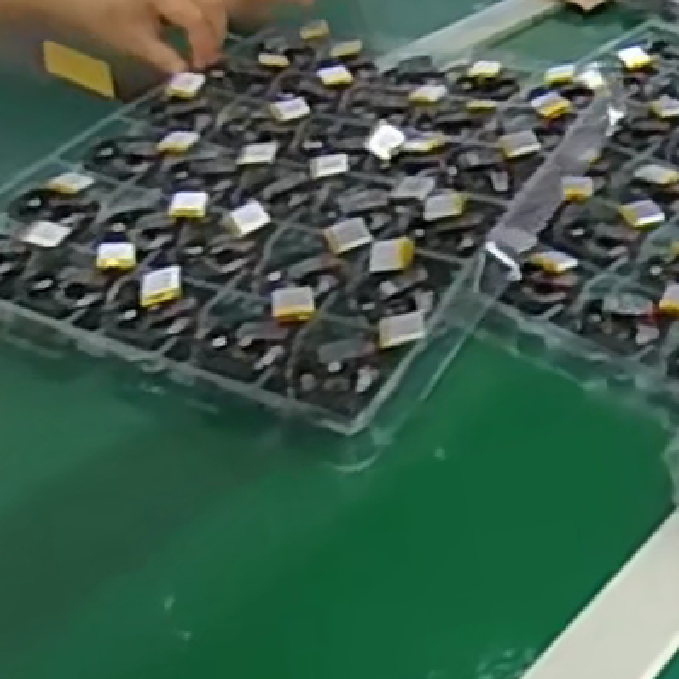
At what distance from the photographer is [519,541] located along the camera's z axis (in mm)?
1068

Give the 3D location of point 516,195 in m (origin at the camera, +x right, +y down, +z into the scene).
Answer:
(0.110, -0.090, 0.780)

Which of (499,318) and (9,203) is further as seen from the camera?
(9,203)

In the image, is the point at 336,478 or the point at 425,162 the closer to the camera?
the point at 336,478

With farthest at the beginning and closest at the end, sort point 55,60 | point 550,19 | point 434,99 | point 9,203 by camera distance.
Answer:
point 550,19
point 55,60
point 434,99
point 9,203

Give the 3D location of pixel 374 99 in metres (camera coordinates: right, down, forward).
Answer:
(0.025, -0.173, 0.910)

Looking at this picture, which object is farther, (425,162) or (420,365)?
(425,162)

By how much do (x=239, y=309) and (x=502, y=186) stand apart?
0.203 metres

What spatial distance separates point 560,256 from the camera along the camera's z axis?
29.55 inches

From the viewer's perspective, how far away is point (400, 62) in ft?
3.163

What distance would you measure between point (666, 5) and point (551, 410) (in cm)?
41.7

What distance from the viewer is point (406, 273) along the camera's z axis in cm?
71.0

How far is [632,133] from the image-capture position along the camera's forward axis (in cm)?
89.6

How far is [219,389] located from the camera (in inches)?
25.63

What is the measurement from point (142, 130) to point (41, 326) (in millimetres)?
224

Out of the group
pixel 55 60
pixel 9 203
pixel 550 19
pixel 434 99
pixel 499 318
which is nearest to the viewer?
pixel 499 318

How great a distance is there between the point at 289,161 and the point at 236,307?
0.159m

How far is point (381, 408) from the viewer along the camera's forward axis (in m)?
0.643

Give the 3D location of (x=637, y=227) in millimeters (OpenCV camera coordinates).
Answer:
(187, -70, 785)

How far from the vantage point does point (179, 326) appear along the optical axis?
694 millimetres

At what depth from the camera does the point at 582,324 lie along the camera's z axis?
70.0cm

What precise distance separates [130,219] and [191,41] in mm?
212

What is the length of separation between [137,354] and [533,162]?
0.986 ft
